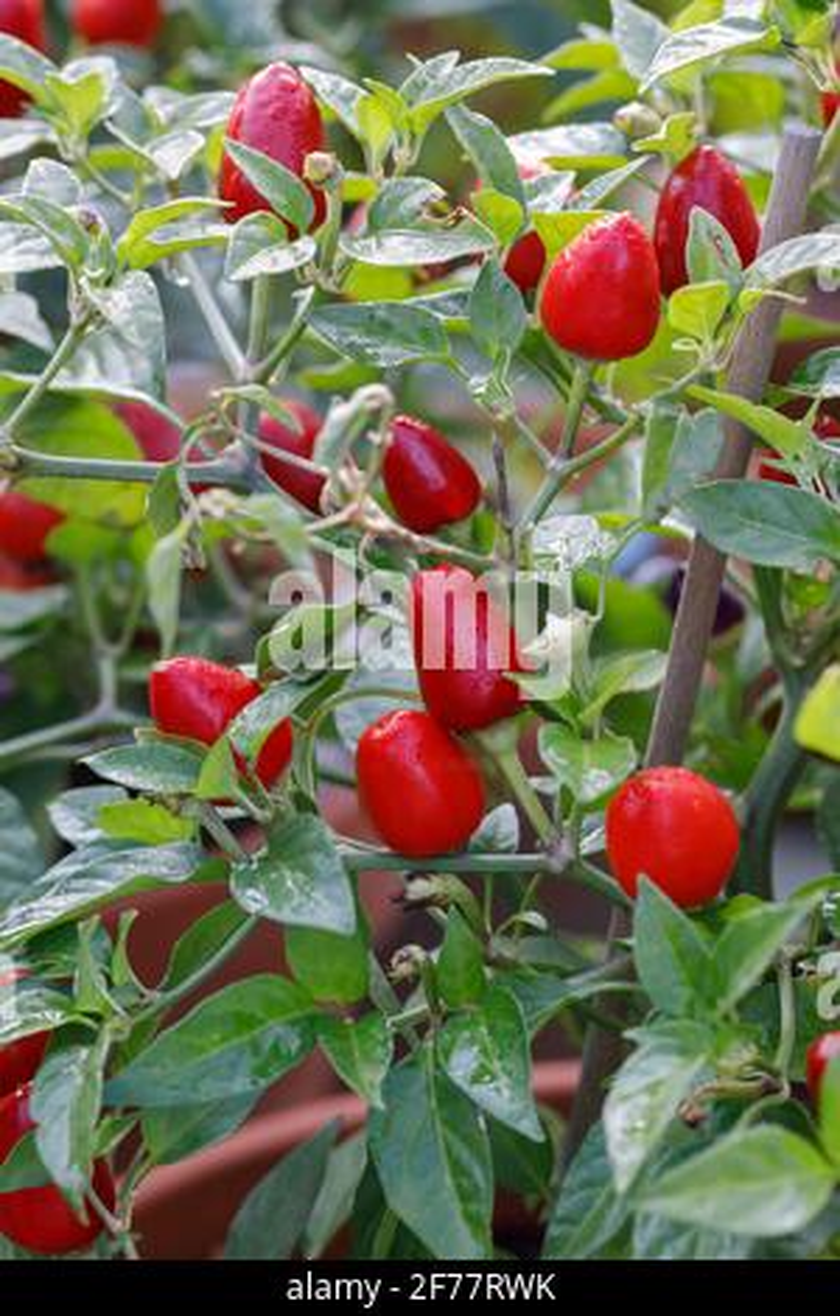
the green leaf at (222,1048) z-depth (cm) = 52.7
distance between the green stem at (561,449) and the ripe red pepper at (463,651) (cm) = 4.5
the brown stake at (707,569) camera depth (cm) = 57.8
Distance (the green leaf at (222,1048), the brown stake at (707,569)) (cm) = 12.5
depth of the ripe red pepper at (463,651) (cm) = 52.5
